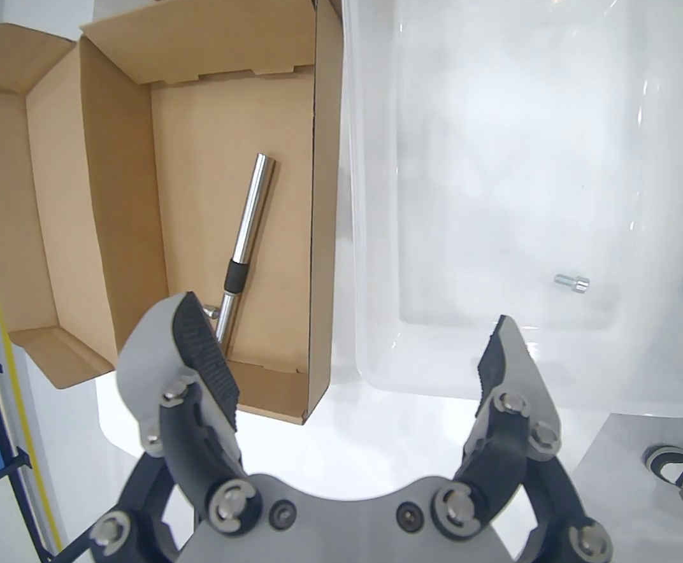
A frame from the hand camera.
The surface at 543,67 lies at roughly 0.210 metres from the camera.
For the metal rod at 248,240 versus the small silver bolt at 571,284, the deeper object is the metal rod.
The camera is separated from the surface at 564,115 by 0.213 metres.
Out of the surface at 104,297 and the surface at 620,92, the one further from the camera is the surface at 104,297.
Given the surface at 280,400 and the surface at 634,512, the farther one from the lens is the surface at 634,512.
